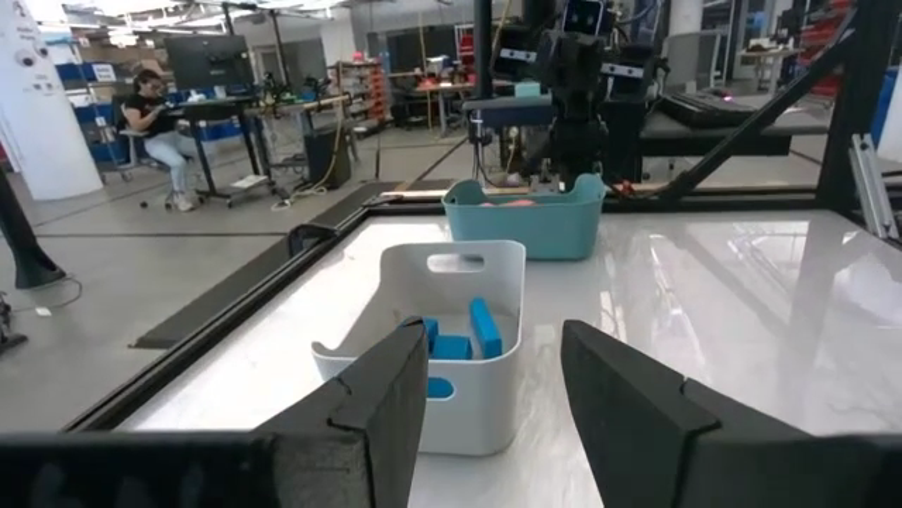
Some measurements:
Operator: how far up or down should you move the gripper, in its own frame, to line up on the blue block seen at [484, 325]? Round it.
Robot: 13 centimeters down.
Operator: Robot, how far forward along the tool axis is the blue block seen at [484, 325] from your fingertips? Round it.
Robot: 25 centimeters.
